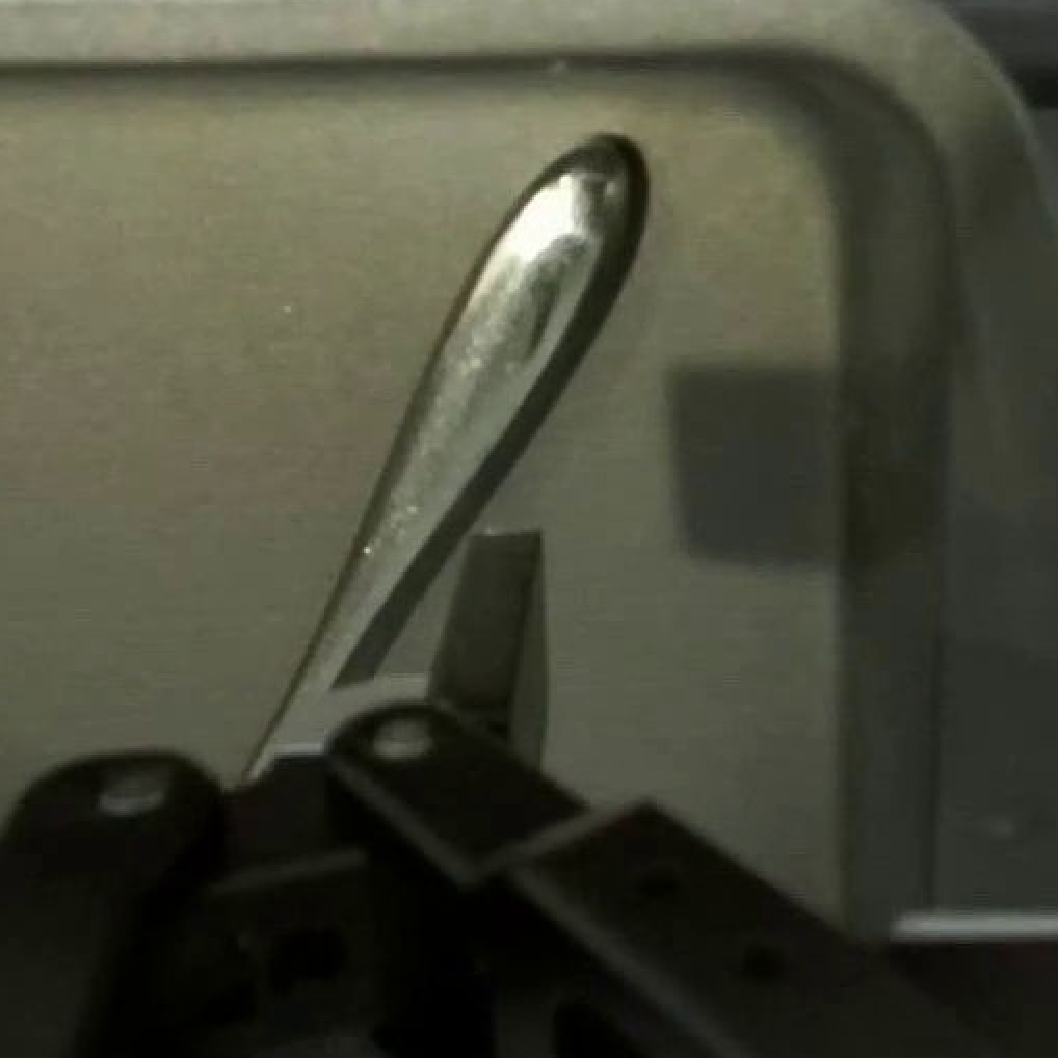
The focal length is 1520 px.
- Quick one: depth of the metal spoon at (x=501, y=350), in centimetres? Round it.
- about 19 centimetres
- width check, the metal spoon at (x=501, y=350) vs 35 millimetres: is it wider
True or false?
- false
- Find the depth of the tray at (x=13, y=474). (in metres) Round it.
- about 0.21 metres
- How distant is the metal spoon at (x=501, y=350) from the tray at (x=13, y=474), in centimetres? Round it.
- about 8 centimetres
